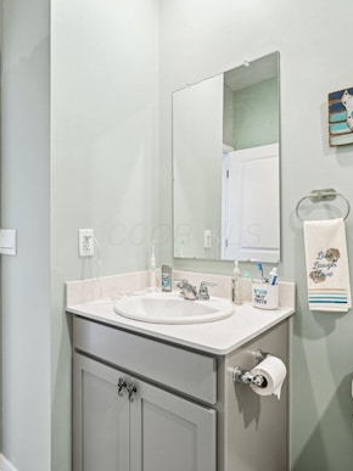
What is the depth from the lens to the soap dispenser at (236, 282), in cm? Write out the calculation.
Opposite edges: (236, 260), (237, 304)
Actual span parallel to the image plane ~ 20.2 cm
Span in the image = sqrt((237 - 236)**2 + (304 - 260)**2) = 44 px
Focal length ~ 320 px
Depth = focal length * actual span / span in the image = 320 * 20.2 / 44 = 146.9 cm
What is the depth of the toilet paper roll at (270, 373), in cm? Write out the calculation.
Opposite edges: (269, 354), (269, 395)
Actual span parallel to the image plane ~ 12.7 cm
Span in the image = 395 - 354 = 41 px
Depth = focal length * actual span / span in the image = 320 * 12.7 / 41 = 99.1 cm
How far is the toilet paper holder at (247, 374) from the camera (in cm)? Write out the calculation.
Opposite edges: (258, 349), (258, 387)
Actual span parallel to the image plane ~ 11.6 cm
Span in the image = 387 - 349 = 38 px
Depth = focal length * actual span / span in the image = 320 * 11.6 / 38 = 97.7 cm
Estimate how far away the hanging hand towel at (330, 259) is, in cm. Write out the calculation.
Opposite edges: (323, 220), (330, 312)
Actual span parallel to the image plane ~ 35.9 cm
Span in the image = sqrt((330 - 323)**2 + (312 - 220)**2) = 92 px
Depth = focal length * actual span / span in the image = 320 * 35.9 / 92 = 124.9 cm
